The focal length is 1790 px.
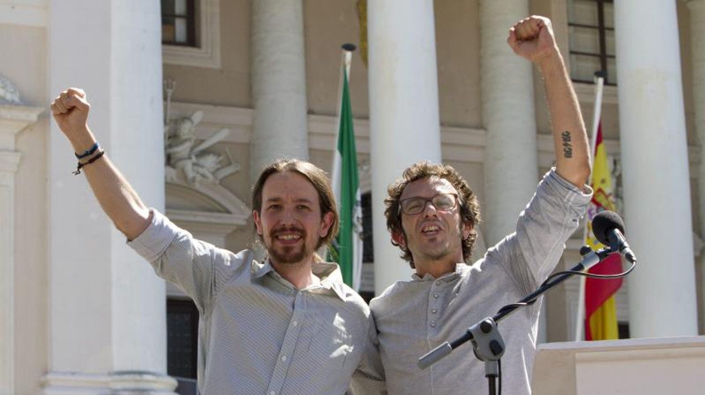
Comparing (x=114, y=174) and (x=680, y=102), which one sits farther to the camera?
(x=680, y=102)

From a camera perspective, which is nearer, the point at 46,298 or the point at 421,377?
the point at 421,377

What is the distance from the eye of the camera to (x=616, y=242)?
15.6 feet

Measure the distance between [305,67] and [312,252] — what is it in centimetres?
1366

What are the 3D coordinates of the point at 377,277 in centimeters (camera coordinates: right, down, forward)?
(21, 70, 1562)

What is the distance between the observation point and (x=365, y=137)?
18.9m

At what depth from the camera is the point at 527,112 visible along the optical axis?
19344mm

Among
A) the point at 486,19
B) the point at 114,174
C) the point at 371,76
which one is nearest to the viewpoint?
the point at 114,174

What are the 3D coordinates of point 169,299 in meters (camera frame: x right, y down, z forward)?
(-1.79, 1.00, 17.55)

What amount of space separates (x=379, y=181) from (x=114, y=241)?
3422mm

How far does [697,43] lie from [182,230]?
16.4 meters

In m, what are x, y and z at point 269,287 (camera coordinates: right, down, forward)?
(-0.23, 0.24, 4.86)

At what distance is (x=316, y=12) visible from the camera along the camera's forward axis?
18.8 meters

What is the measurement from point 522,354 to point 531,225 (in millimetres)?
362

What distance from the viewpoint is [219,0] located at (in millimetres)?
18375

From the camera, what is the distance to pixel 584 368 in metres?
4.55

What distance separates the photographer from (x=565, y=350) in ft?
14.9

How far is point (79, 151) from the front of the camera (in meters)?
4.84

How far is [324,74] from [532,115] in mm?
2408

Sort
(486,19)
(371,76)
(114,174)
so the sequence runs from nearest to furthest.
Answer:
(114,174) → (371,76) → (486,19)

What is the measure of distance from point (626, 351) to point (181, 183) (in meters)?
13.3

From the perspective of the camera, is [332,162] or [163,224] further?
[332,162]

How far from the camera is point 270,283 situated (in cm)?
487
